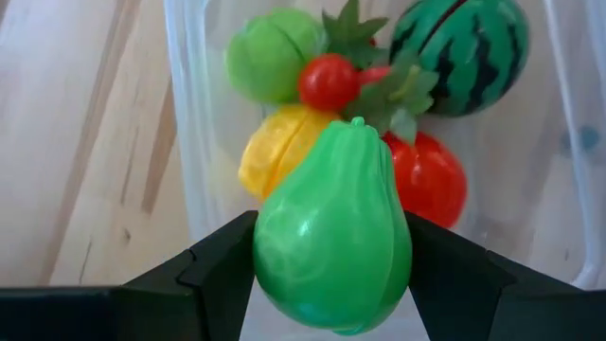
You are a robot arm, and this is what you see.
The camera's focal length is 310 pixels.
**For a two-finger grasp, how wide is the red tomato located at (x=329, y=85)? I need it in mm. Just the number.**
25

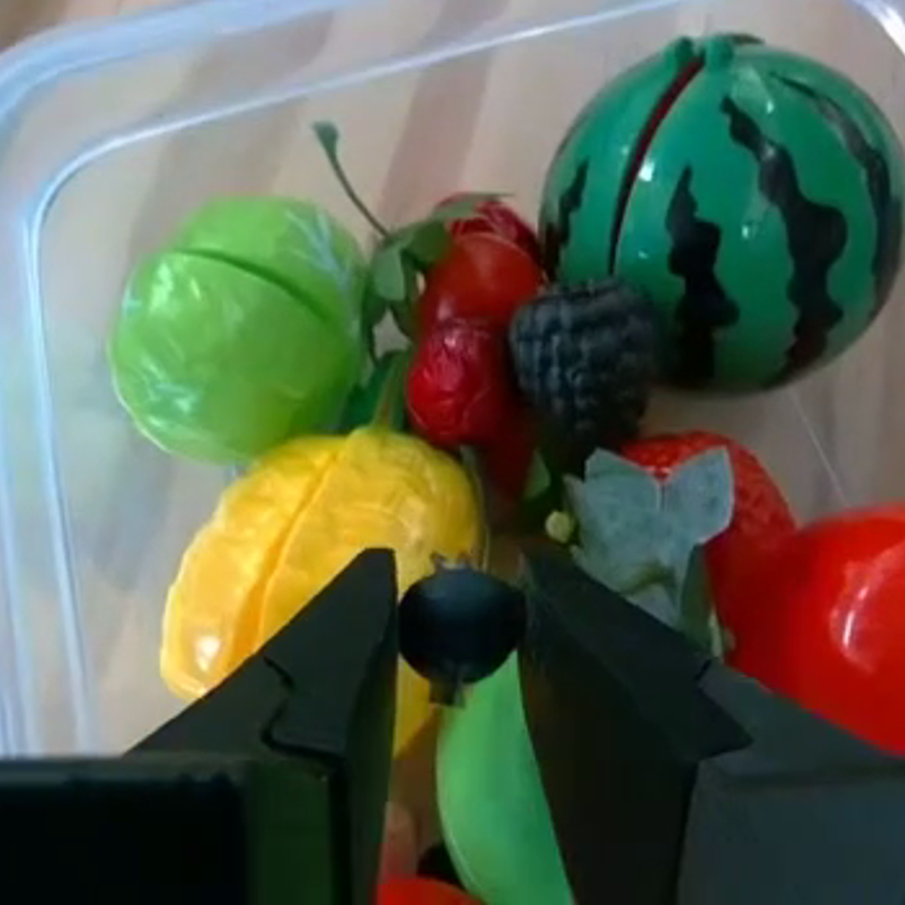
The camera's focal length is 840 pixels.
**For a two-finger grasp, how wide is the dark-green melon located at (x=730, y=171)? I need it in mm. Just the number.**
58

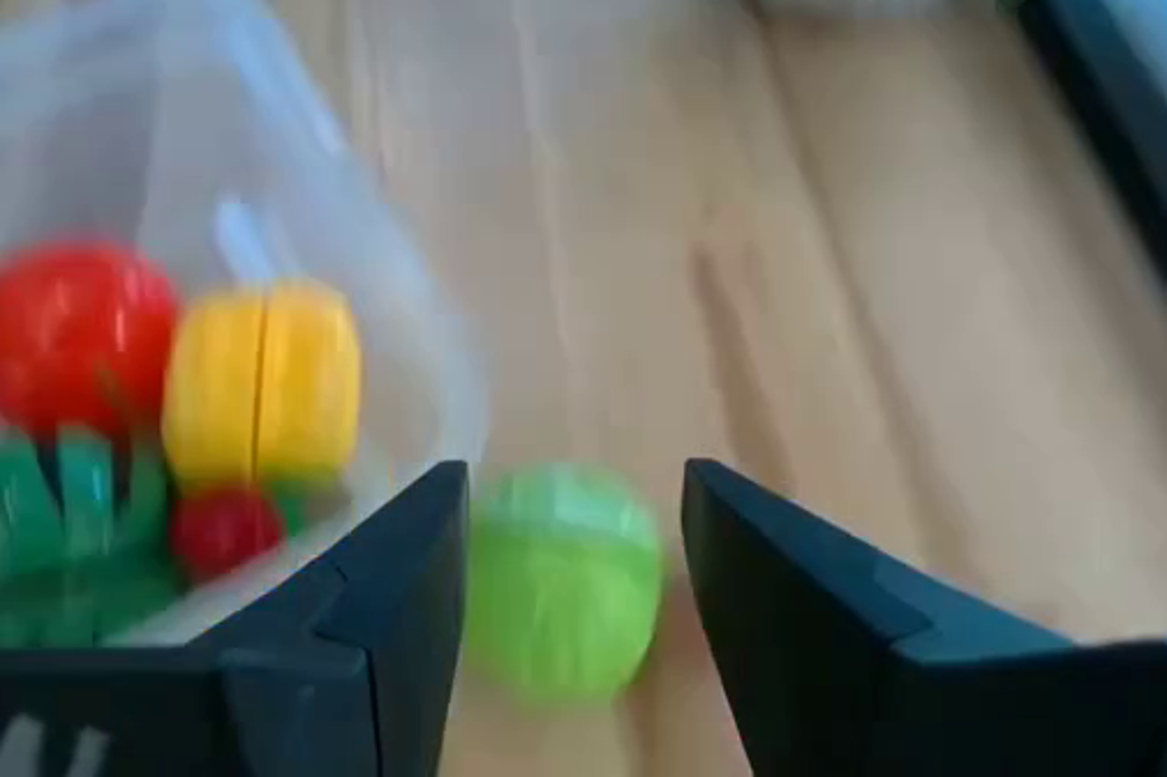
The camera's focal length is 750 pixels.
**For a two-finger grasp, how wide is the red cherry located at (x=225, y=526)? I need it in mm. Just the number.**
23

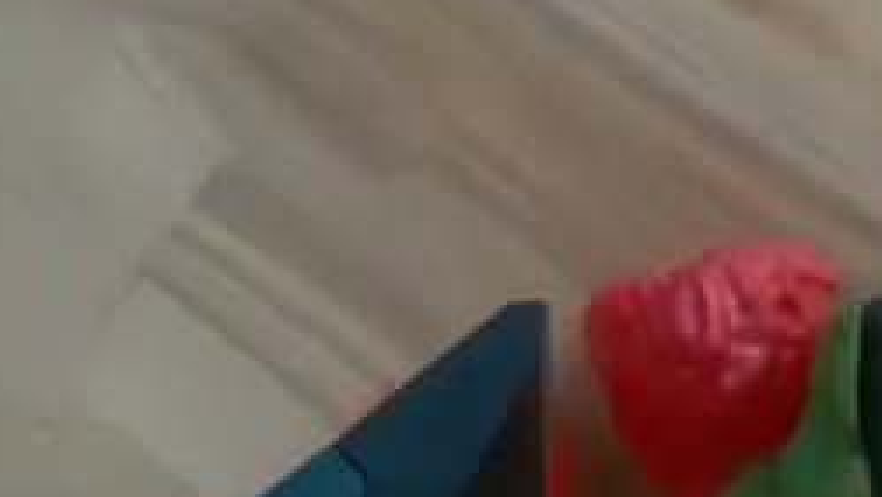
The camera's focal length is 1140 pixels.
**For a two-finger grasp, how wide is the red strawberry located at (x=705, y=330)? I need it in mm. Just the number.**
25

